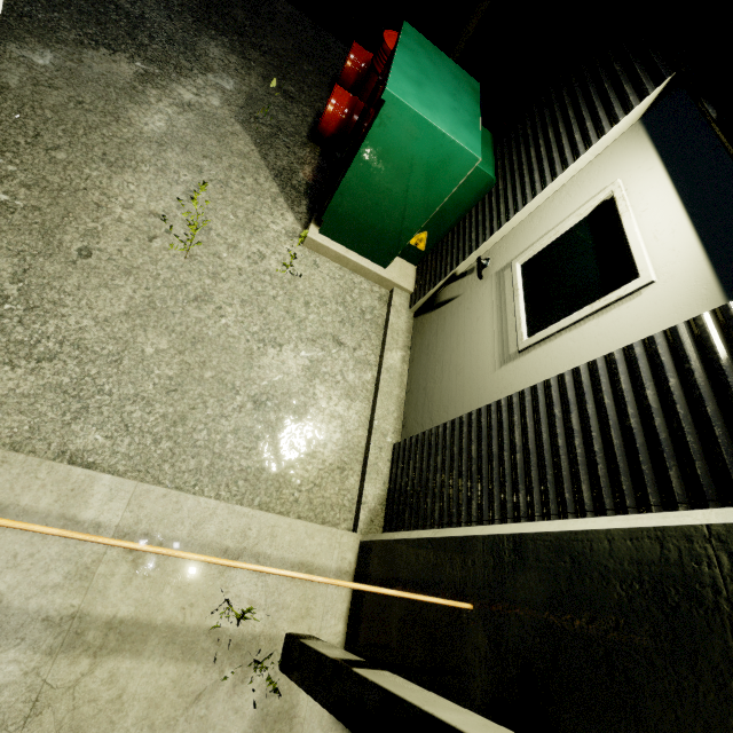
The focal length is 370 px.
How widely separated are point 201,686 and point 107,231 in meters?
3.02

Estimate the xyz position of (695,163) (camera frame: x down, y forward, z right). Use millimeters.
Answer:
(-972, 1753, 1575)

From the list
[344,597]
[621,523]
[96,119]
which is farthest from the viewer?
[96,119]

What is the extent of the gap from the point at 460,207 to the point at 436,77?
3.41 feet

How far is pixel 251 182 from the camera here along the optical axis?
3678mm

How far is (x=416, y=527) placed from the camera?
2.46 metres

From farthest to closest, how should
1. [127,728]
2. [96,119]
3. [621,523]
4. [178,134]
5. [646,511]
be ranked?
[178,134]
[96,119]
[127,728]
[646,511]
[621,523]

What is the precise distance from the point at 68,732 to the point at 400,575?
1649 mm

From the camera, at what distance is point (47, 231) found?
256 centimetres

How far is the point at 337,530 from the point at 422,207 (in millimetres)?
2731

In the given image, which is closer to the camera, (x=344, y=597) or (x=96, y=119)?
(x=344, y=597)

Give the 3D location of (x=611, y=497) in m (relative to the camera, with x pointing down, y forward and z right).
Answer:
(0.52, 1.46, 0.97)

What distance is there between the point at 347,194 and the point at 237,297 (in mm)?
1320

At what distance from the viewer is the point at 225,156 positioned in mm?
3646

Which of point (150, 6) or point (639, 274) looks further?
point (150, 6)

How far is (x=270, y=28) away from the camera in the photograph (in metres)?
4.97

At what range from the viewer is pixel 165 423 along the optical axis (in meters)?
2.45

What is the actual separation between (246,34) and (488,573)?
6.27 m

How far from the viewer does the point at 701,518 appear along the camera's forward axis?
105cm

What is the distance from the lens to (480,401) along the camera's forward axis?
247 cm

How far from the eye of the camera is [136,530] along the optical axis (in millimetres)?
2033

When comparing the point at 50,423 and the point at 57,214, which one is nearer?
the point at 50,423

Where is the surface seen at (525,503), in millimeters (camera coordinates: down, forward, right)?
(670, 1794, 776)
